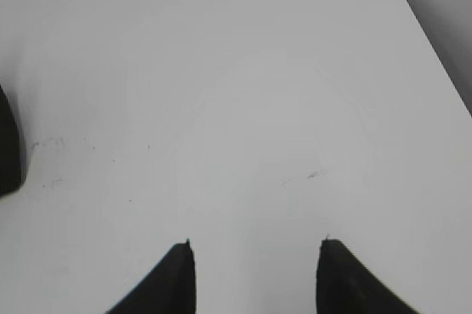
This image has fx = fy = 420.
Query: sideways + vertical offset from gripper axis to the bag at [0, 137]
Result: The gripper should go 0.236 m left and 0.047 m down.
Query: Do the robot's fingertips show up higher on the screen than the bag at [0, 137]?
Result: No.
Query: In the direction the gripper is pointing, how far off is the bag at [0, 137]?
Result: Around 0.287 m to go.
